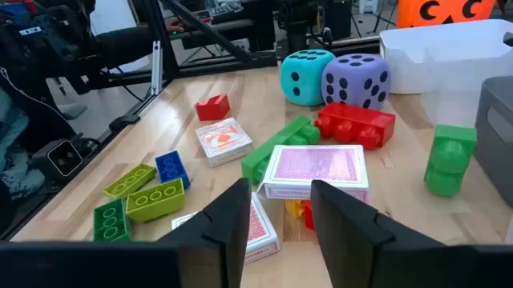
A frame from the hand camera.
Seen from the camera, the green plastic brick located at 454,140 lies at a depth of 23.3 cm.
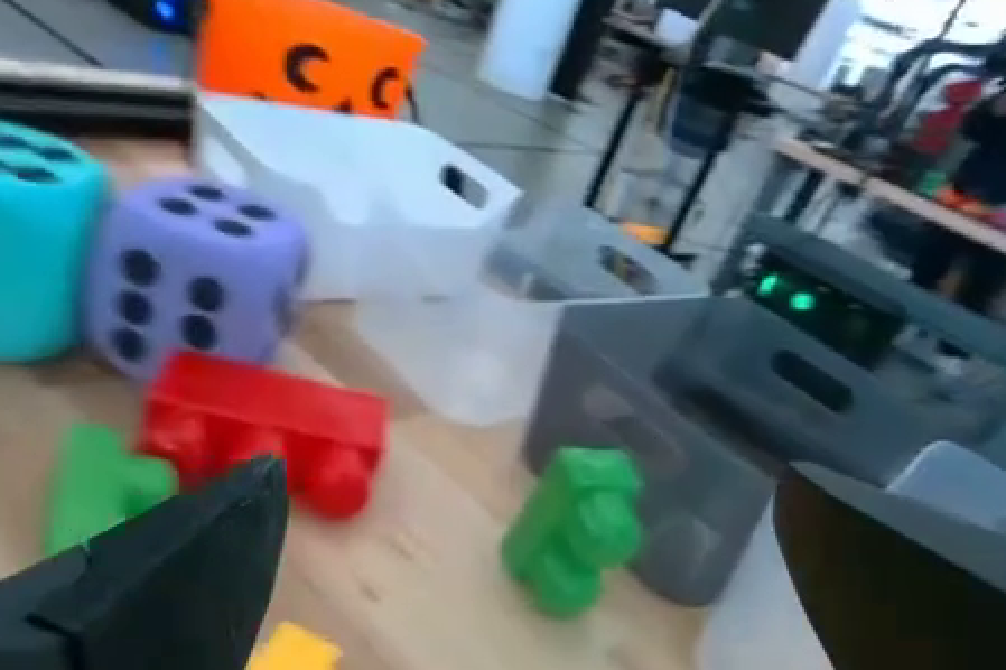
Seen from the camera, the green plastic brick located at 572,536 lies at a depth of 27.7 cm.
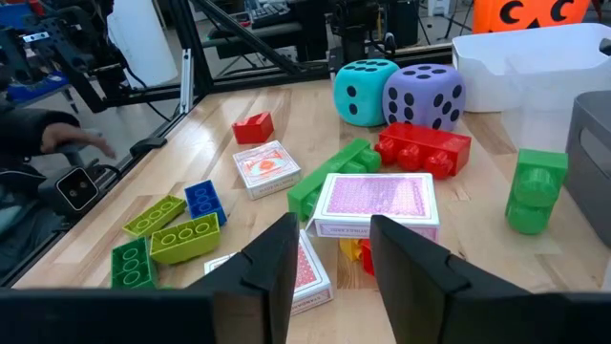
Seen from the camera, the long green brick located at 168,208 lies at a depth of 34.8 cm.
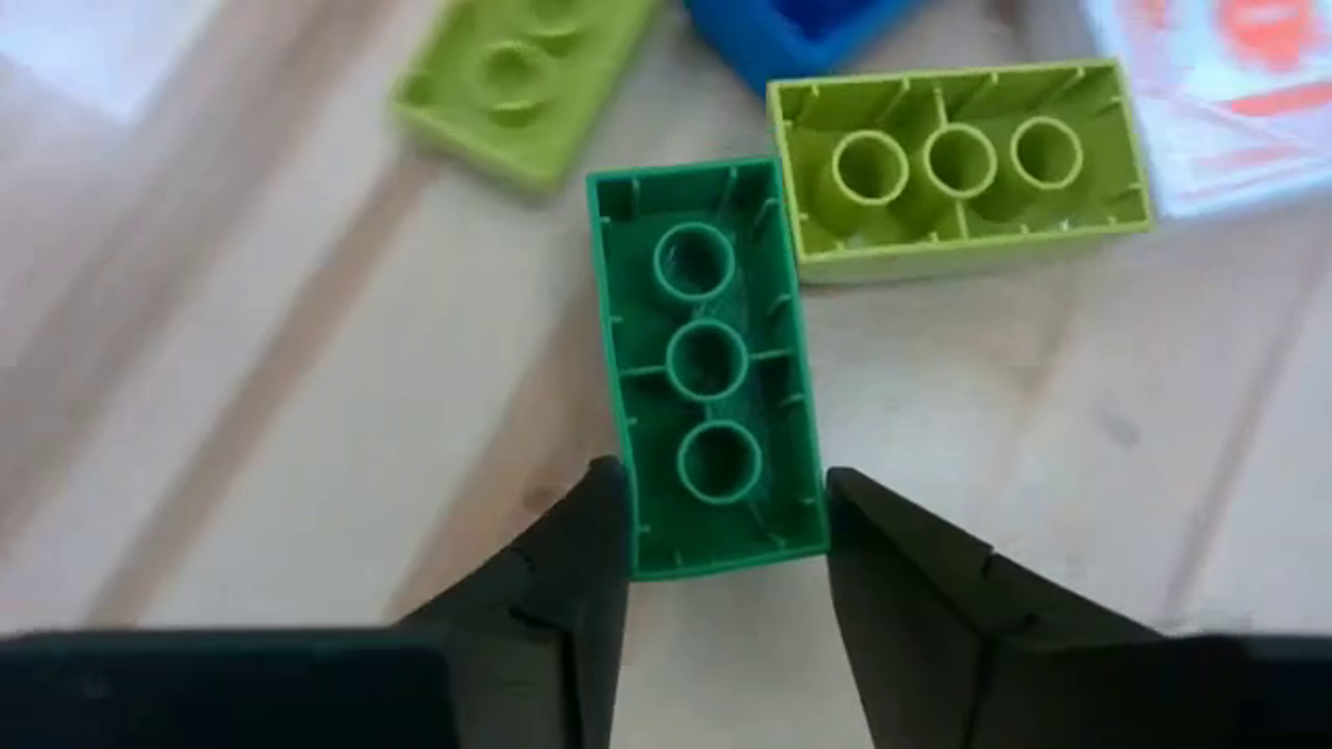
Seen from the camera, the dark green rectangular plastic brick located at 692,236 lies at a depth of 10.6 cm.
